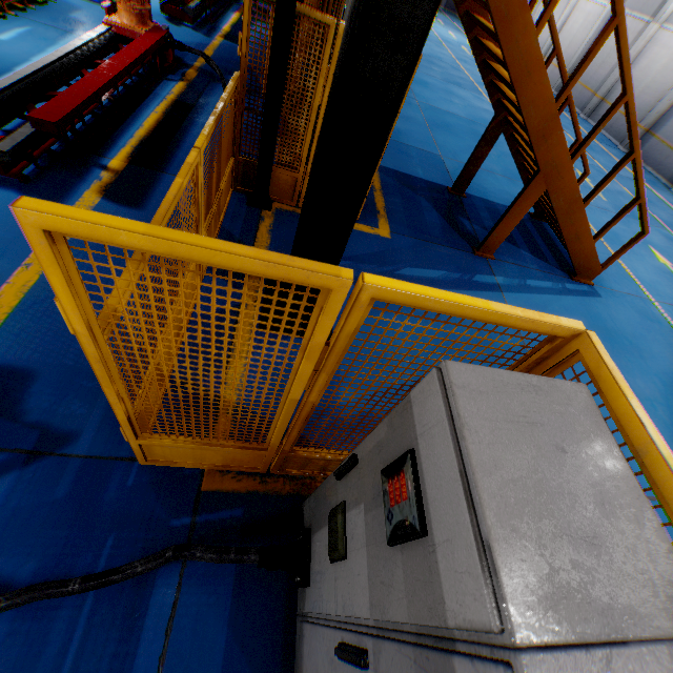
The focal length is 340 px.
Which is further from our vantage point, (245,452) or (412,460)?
(245,452)

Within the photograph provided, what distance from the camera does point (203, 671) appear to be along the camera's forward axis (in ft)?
6.70

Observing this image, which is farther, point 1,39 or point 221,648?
point 1,39

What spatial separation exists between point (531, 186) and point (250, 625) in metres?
6.19

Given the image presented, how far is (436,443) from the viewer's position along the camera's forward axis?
1011 mm

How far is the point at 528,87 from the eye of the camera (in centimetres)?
411

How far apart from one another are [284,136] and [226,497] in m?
4.38

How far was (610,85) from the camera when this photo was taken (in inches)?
684

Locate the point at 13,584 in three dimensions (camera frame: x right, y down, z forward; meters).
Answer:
(-1.95, 1.49, 2.03)

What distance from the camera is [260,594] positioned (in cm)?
234

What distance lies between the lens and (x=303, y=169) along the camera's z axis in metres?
4.85

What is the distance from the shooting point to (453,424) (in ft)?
3.22

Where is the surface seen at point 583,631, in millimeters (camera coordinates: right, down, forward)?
(534, 638, 728)

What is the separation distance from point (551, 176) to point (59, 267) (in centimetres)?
604

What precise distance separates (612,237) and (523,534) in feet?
35.2

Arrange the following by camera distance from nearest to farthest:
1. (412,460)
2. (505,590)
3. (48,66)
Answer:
1. (505,590)
2. (412,460)
3. (48,66)

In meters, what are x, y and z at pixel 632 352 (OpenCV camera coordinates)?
(4.94, 0.27, 5.62)

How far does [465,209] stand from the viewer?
7.06 m

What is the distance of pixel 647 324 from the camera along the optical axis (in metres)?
6.37

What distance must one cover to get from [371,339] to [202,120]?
526cm

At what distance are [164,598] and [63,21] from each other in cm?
1036

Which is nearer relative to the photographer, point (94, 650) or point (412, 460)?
point (412, 460)

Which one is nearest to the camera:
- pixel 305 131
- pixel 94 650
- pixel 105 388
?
pixel 105 388
